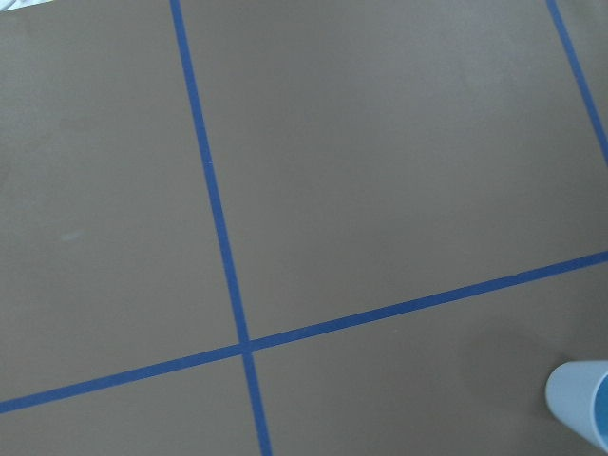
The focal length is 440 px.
Depth of the point at (175, 380) from the viewer?
41.3 cm.
Say how far the point at (150, 104) is from the point at (545, 327).
45.3 cm.
In this photo, does the point at (150, 104) lie less than 20 cm from the point the shot was taken from? Return a boolean.
False
90 cm — is the point at (326, 222) closer than that to the camera? Return a boolean.
True
Distance between the point at (269, 316) and the point at (326, 222) please
10.7 cm.
I'd like the distance from the camera to the point at (545, 327).
42.7 cm.
What's the camera's distance to the point at (269, 316)?
42.4 cm.
